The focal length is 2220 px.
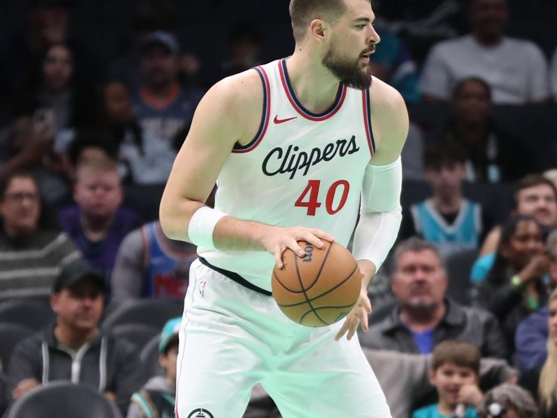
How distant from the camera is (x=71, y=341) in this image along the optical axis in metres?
12.4

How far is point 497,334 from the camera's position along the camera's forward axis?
1287cm

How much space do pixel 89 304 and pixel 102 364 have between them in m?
0.37

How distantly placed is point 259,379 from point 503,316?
5641mm

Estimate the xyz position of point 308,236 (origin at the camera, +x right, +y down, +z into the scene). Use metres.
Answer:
(0.09, 0.09, 6.91)

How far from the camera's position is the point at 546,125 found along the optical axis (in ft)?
60.8

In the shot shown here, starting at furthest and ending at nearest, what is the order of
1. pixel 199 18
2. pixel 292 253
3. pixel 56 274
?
pixel 199 18
pixel 56 274
pixel 292 253

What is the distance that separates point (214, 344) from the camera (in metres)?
7.76

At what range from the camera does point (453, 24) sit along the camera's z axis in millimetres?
21719

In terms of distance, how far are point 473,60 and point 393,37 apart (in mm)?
1067

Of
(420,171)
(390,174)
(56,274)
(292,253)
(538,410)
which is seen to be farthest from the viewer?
(420,171)

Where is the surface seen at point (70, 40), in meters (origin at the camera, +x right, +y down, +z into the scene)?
(-1.88, -1.53, 20.06)

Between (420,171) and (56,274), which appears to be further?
(420,171)

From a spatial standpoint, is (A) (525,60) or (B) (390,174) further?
(A) (525,60)

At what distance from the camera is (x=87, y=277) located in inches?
496

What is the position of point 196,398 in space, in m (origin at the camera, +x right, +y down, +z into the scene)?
(-0.28, 0.65, 7.59)

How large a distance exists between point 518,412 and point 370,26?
3.59m

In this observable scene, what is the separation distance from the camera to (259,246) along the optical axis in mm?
7191

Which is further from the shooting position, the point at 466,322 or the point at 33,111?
the point at 33,111

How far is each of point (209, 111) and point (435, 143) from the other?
9224 mm

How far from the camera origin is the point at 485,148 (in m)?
17.7

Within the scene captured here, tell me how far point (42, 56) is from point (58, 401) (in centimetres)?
849

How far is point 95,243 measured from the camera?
16.1m
